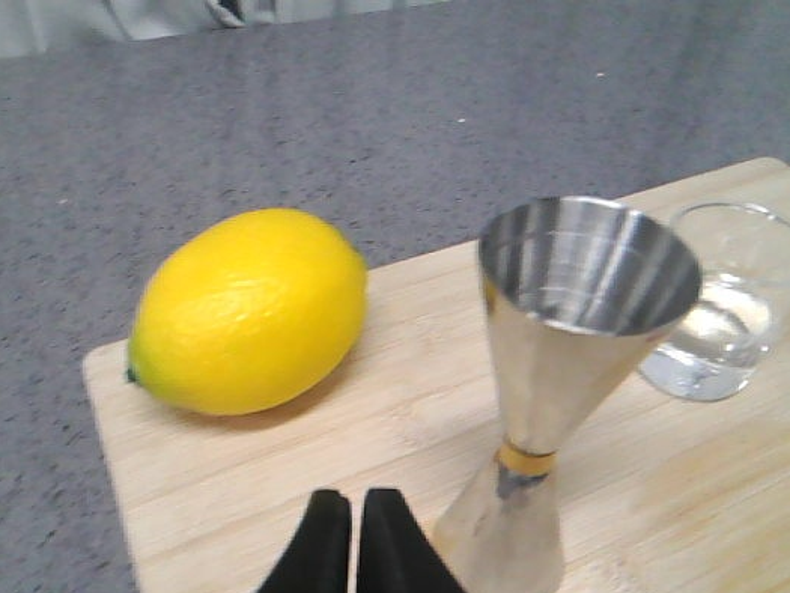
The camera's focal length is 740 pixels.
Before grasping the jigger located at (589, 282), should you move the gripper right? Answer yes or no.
yes
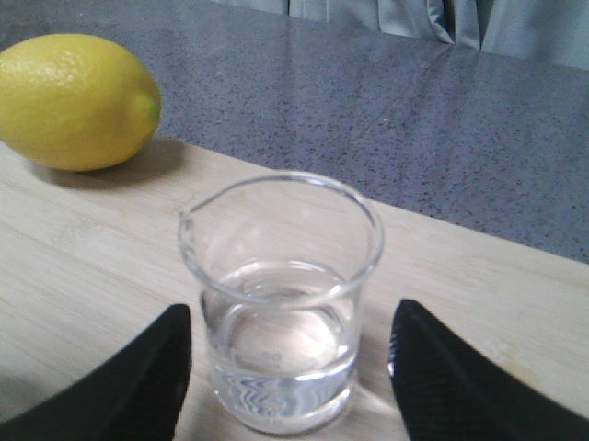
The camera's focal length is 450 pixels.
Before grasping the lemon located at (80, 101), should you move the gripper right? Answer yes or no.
no
